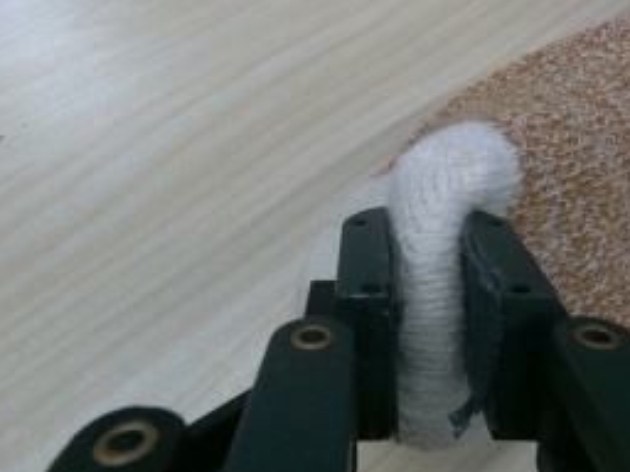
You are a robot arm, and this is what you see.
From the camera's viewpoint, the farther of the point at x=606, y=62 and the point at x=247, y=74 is the point at x=247, y=74.
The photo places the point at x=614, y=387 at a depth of 5.8 cm.
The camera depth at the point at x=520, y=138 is 13.1 cm.
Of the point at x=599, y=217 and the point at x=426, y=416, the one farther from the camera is the point at x=599, y=217.
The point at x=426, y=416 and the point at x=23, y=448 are 12.3 cm apart.
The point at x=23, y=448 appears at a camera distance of 16.1 cm.
